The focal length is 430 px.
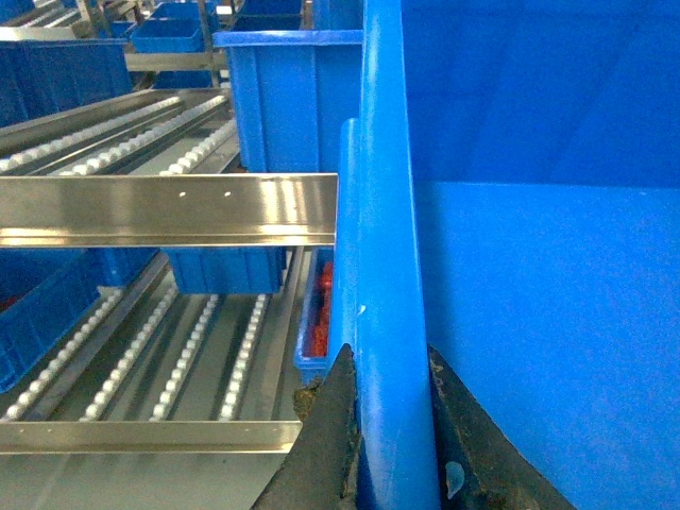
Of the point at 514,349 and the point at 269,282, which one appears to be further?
the point at 269,282

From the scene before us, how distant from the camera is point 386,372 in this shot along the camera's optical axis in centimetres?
8.3

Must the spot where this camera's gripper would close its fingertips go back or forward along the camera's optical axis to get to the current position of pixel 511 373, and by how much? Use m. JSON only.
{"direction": "forward", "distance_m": 0.150}

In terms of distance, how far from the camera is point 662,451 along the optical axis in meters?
0.232

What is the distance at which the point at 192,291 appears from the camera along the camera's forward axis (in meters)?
1.126

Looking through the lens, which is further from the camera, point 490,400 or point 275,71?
point 275,71

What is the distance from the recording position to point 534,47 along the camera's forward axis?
9.11 inches

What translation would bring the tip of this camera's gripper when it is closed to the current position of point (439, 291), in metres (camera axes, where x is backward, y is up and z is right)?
(-0.177, 0.005, 0.049)

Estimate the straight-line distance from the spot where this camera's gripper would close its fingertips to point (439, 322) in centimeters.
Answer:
17.3

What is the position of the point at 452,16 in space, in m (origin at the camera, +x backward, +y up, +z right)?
(-0.216, 0.125, 0.052)

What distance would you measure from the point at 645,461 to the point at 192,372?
946mm

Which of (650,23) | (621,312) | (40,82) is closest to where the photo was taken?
(650,23)

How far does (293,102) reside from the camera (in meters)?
0.521

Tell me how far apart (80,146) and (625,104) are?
978 mm

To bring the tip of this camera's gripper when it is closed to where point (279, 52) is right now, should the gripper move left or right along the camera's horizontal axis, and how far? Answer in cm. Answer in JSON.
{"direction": "left", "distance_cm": 8.7}

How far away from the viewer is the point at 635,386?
0.822 feet

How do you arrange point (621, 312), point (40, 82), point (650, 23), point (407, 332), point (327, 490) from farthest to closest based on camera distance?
1. point (40, 82)
2. point (621, 312)
3. point (650, 23)
4. point (407, 332)
5. point (327, 490)

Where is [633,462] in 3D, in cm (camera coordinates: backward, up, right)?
(-22.8, -10.6, 15.1)

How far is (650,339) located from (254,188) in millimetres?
419

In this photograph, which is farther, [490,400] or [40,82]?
[40,82]

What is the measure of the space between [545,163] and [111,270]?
44.70 inches

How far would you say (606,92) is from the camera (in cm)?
25.9

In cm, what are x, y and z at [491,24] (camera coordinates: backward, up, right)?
(-22.0, 12.3, 7.3)

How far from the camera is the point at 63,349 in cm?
100.4

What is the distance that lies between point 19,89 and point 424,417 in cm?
119.3

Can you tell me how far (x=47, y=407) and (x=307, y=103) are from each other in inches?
35.92

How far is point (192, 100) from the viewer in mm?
1342
